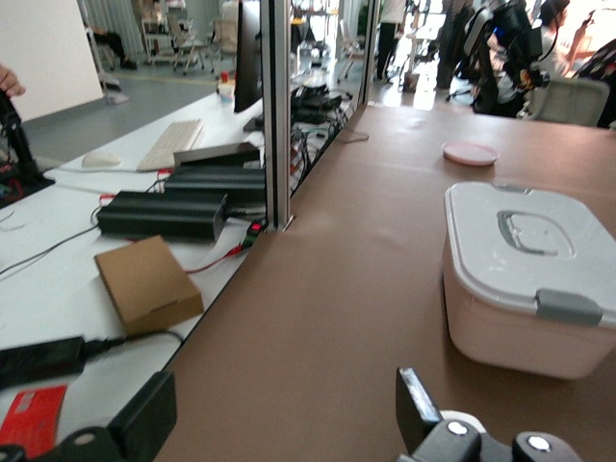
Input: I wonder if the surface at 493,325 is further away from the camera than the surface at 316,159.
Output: no
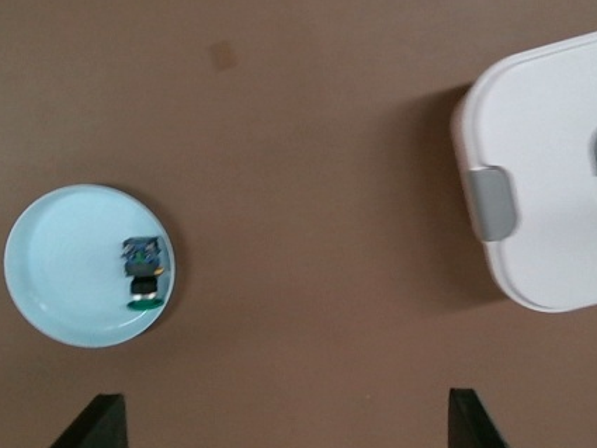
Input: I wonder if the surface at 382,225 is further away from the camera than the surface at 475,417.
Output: yes
